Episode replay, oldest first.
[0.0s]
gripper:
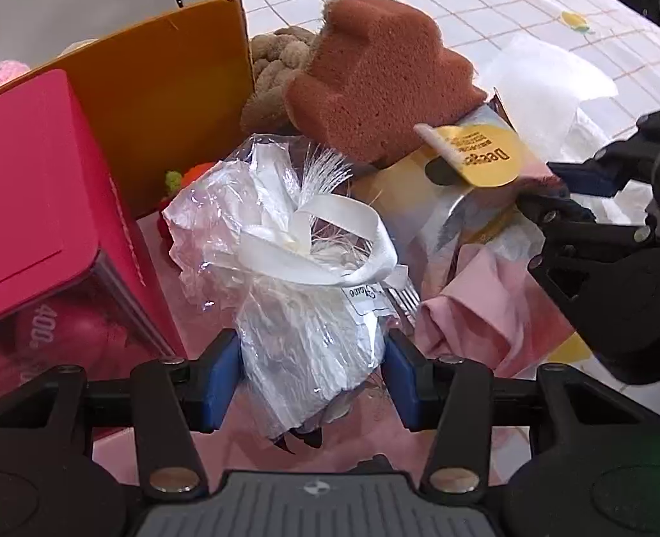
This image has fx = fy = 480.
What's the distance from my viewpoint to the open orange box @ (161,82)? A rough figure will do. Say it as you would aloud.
twenty-one centimetres
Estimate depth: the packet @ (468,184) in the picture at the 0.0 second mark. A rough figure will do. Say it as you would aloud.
twenty centimetres
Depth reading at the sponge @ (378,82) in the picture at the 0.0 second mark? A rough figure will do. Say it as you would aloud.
nineteen centimetres
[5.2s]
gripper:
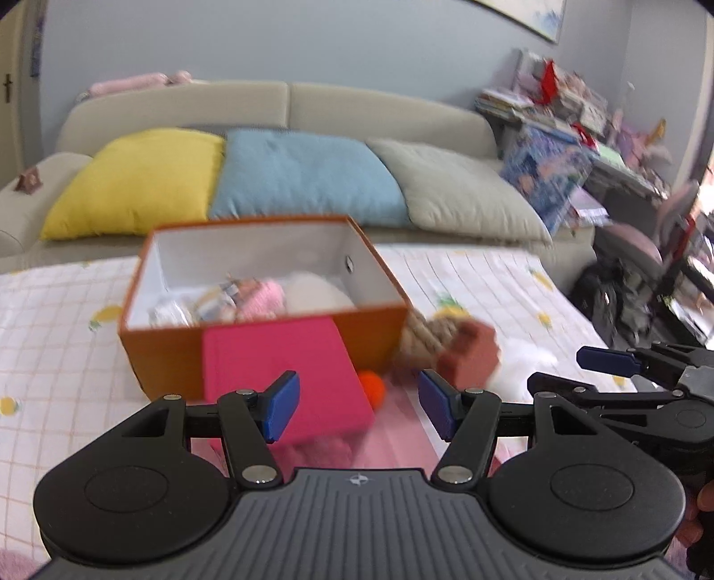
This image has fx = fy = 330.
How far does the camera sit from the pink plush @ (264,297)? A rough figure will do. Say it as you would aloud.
thirty-five centimetres
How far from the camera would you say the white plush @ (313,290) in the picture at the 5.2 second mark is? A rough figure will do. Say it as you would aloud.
forty-three centimetres
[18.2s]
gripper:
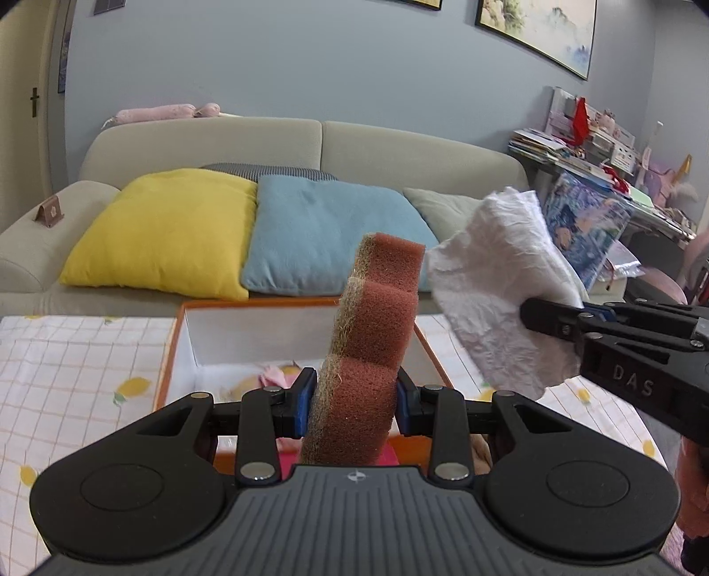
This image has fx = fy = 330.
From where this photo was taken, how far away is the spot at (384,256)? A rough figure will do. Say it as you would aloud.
fifteen centimetres
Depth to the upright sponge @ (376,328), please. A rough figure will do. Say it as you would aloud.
thirteen centimetres
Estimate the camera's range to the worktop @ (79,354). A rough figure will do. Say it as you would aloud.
forty centimetres
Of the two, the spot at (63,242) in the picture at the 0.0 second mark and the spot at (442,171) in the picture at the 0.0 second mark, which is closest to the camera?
the spot at (63,242) in the picture at the 0.0 second mark
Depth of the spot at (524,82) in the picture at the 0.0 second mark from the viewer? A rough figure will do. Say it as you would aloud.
twenty-seven centimetres
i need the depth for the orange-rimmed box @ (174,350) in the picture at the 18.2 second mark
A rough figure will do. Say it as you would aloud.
thirty-two centimetres
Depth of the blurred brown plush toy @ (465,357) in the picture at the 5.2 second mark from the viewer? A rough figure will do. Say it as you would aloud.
thirty-two centimetres
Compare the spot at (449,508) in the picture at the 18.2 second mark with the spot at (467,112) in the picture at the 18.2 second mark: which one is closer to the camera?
the spot at (449,508) in the picture at the 18.2 second mark
